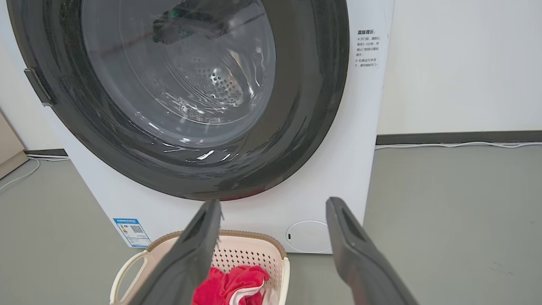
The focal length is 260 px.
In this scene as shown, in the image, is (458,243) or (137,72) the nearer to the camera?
(137,72)

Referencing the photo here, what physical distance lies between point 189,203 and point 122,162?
16.5 centimetres

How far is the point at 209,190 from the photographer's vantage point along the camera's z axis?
50.6 centimetres

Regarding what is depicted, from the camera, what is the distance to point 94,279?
2.187 ft

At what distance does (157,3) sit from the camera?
420 mm

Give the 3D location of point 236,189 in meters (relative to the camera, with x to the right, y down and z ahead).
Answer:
(-0.066, 0.071, 0.495)

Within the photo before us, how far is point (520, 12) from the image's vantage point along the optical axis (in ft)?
2.801

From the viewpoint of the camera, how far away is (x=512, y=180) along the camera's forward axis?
33.71 inches

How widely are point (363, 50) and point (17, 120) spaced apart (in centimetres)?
171.6

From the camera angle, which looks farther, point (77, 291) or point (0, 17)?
point (77, 291)

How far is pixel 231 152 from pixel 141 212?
0.330 metres

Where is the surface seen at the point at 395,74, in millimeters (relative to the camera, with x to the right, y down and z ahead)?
(467, -288, 1006)

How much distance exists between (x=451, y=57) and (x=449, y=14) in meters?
0.143

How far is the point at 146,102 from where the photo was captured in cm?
50.4

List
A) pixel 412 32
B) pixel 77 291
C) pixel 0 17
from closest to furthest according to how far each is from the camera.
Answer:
pixel 0 17 < pixel 77 291 < pixel 412 32

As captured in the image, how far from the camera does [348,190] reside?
51.6 centimetres

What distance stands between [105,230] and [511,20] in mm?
1511

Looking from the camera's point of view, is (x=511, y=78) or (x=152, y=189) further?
(x=511, y=78)

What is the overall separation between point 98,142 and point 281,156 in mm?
355

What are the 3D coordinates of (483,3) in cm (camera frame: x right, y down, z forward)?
(68.0, -47.6, 85.8)

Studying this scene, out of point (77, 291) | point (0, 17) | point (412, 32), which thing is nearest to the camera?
point (0, 17)

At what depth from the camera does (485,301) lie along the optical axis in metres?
0.516

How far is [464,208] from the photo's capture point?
770mm
